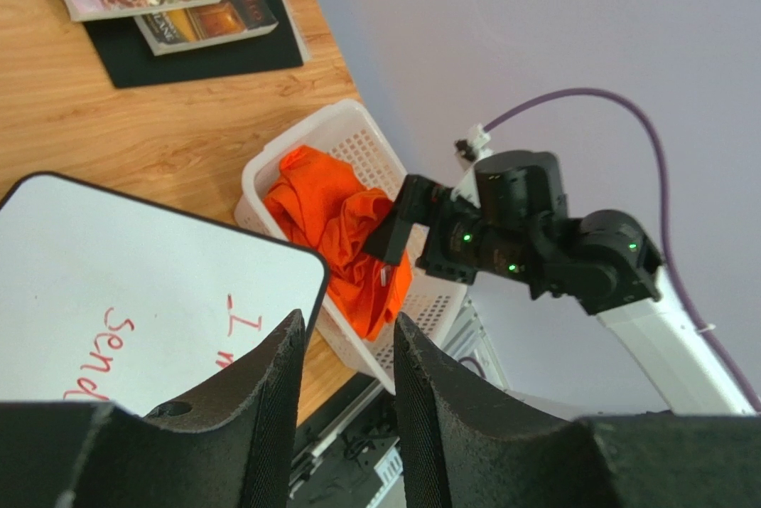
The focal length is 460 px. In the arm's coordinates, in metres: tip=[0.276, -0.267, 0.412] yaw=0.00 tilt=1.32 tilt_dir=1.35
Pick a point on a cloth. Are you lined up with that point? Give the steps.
Cloth: at (327, 212)
Spot straight below the gripper: (106, 382)
Offset right in the image ≈ 0.217 m
Offset up in the image ≈ 0.221 m
Image right, in the arm's axes = (cos(yaw), sin(yaw)) = (cos(0.00), sin(0.00)) = (1.000, 0.000)
Image up, in the arm's axes = (-sin(yaw), cos(yaw)) = (0.000, 1.000)
Move = offset right × image right + offset up × image up = 0.217 × (1.000, 0.000) + 0.221 × (0.000, 1.000) = (0.217, 0.221) m
New position = tip + move = (0.276, -0.267) + (0.217, 0.221) = (0.493, -0.046) m
Distance to move = √(0.217² + 0.221²) = 0.310 m
Lined up (within 0.02 m)? 0.310 ≥ 0.02, so no
